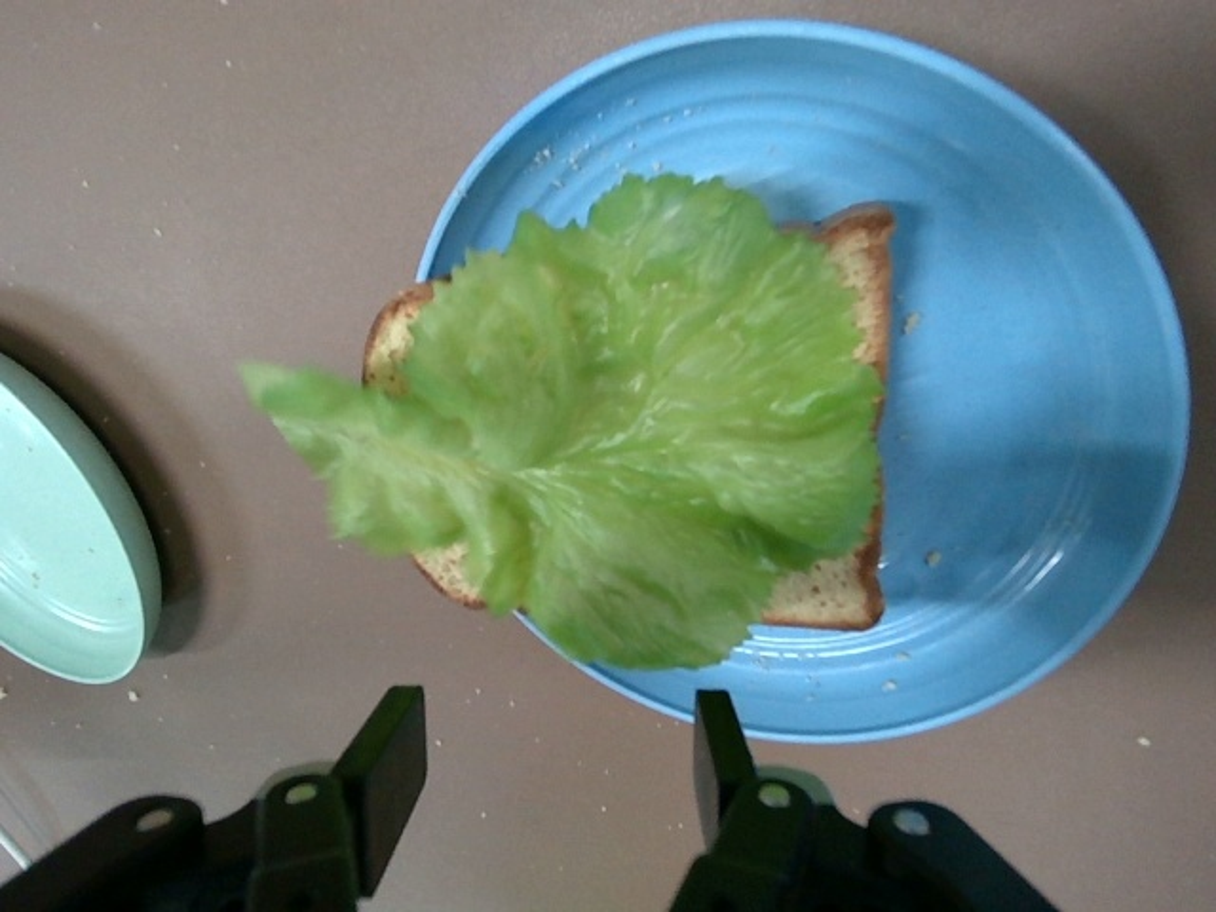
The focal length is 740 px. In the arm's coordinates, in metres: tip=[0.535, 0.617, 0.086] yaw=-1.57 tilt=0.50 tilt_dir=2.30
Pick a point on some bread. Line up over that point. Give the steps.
Bread: at (838, 593)
Spot straight below the gripper: (615, 641)
Gap right in the picture ≈ 0.052 m
Gap up in the picture ≈ 0.001 m
Picture right, in the arm's axes = (cos(yaw), sin(yaw)) = (cos(-1.57), sin(-1.57)) = (0.001, -1.000)
Picture up, in the arm's axes = (-sin(yaw), cos(yaw)) = (1.000, 0.001)
Move = gap right × picture right + gap up × picture up = 0.052 × (0.001, -1.000) + 0.001 × (1.000, 0.001) = (0.001, -0.052) m
Target = tip + move = (0.535, 0.617) + (0.001, -0.052) = (0.536, 0.565) m
Length of the move = √(0.001² + (-0.052)²) = 0.052 m
Lined up before moving (within 0.02 m)? 0.052 ≥ 0.02, so no
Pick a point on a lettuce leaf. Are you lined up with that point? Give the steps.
Lettuce leaf: at (635, 413)
Spot straight below the gripper: (615, 641)
Gap right in the picture ≈ -0.001 m
Gap up in the picture ≈ 0.057 m
Picture right, in the arm's axes = (cos(yaw), sin(yaw)) = (cos(-1.57), sin(-1.57)) = (0.001, -1.000)
Picture up, in the arm's axes = (-sin(yaw), cos(yaw)) = (1.000, 0.001)
Move = gap right × picture right + gap up × picture up = -0.001 × (0.001, -1.000) + 0.057 × (1.000, 0.001) = (0.057, 0.001) m
Target = tip + move = (0.535, 0.617) + (0.057, 0.001) = (0.592, 0.618) m
Length of the move = √(0.057² + 0.001²) = 0.057 m
Lined up (within 0.02 m)? 0.057 ≥ 0.02, so no
